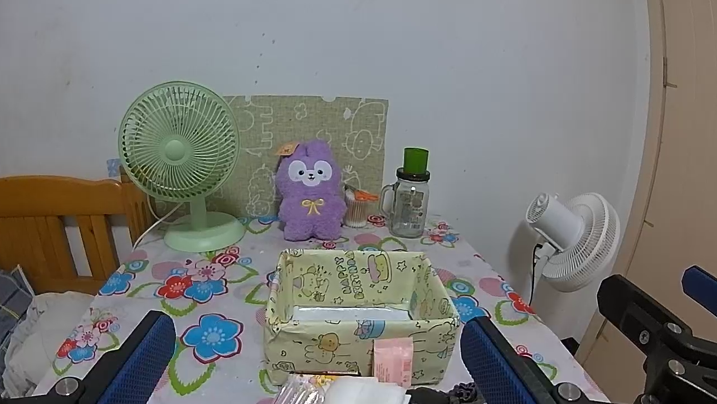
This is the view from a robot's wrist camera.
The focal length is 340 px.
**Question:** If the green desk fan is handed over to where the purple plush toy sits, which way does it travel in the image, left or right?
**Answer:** Right

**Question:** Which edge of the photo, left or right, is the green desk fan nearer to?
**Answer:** Left

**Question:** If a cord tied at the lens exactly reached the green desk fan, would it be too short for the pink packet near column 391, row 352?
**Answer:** No

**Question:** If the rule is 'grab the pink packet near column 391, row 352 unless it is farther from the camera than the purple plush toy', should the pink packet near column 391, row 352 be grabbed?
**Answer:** Yes

